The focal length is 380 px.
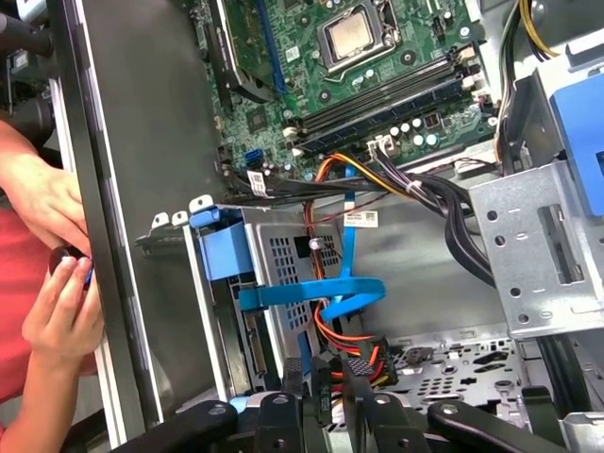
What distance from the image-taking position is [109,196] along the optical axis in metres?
0.237

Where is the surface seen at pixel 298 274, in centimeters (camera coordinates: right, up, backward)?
(-0.1, -2.9, -25.6)

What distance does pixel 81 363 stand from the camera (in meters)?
0.531

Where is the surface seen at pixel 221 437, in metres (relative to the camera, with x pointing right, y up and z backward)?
(-0.022, -0.057, -0.104)

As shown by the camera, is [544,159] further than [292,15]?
No

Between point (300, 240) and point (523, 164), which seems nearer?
point (523, 164)

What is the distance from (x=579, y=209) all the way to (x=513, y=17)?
195 mm

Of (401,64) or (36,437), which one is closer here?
(401,64)

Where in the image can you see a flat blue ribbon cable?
[311,295]

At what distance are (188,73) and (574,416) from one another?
388mm

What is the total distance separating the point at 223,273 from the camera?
21.2 cm

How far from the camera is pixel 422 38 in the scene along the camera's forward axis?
296 millimetres

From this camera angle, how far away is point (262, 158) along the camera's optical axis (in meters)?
0.363

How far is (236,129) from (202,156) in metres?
0.049

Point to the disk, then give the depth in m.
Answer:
[225,253], 0.211 m

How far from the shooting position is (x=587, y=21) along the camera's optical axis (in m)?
0.255

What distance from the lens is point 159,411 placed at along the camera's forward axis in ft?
0.727

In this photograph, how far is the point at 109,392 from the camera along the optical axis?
0.507m

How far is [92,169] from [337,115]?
0.641 feet
